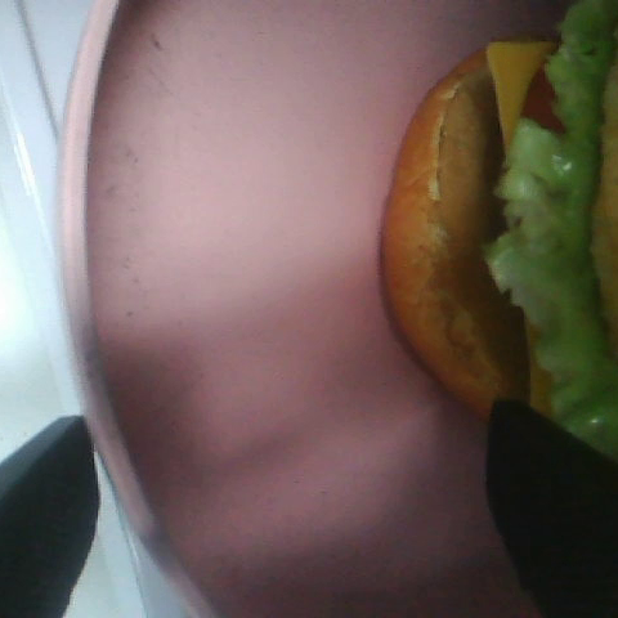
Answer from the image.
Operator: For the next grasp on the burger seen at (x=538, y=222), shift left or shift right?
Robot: Right
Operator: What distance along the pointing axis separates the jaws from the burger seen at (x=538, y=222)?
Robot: Approximately 0.025 meters
